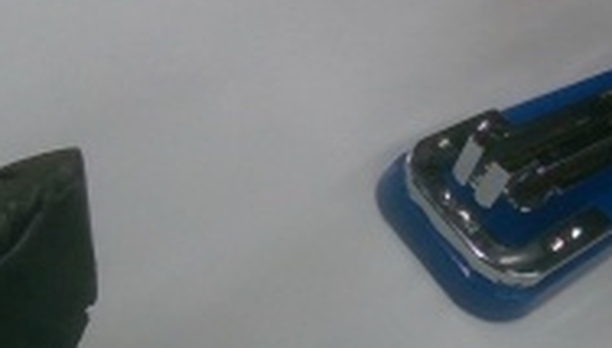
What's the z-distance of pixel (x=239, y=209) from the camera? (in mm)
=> roughly 205 mm
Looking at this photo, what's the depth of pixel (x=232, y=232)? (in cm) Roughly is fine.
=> roughly 20 cm
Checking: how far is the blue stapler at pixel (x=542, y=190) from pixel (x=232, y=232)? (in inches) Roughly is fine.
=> roughly 3 in
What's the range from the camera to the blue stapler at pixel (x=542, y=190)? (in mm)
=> roughly 193 mm
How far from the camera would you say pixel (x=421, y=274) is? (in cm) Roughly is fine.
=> roughly 20 cm
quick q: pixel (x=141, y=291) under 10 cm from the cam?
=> nope
